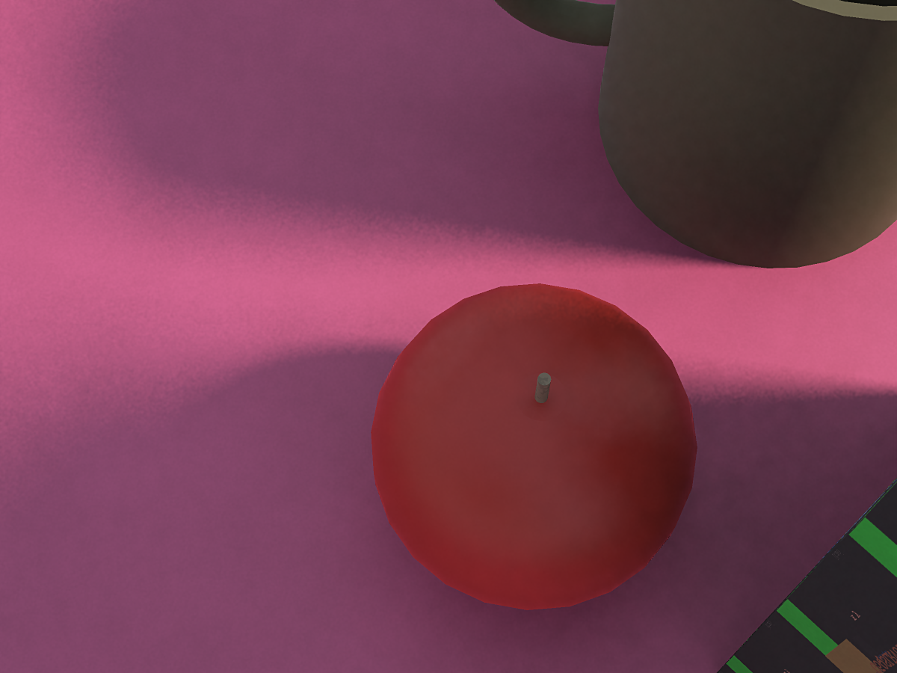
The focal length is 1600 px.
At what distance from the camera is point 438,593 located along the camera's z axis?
1.172 feet

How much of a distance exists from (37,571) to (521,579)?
116 mm

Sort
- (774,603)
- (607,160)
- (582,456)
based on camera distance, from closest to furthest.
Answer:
(582,456), (774,603), (607,160)

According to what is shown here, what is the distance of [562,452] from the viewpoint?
30.5 cm

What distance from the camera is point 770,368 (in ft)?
1.236

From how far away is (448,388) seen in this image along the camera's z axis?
0.313 meters

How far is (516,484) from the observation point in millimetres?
305

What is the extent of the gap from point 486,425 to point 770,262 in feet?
0.356

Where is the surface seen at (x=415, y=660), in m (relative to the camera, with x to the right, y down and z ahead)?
(-0.007, 0.071, 0.352)

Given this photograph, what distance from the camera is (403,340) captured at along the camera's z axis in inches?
14.92

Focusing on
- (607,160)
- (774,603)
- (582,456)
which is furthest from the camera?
(607,160)

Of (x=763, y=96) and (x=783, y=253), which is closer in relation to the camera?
(x=763, y=96)

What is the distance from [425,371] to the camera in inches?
12.52

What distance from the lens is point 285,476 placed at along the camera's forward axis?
367mm

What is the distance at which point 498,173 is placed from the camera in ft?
1.296

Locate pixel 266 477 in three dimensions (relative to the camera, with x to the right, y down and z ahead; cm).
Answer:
(-4.2, 3.2, 36.7)

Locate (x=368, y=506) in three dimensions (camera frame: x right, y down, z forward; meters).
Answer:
(-0.018, 0.039, 0.364)

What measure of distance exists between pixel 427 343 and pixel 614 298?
7.5 centimetres

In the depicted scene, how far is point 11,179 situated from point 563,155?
0.446ft

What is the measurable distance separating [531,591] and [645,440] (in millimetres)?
38

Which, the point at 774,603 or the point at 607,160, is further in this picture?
the point at 607,160

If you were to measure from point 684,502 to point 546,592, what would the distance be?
0.035 metres
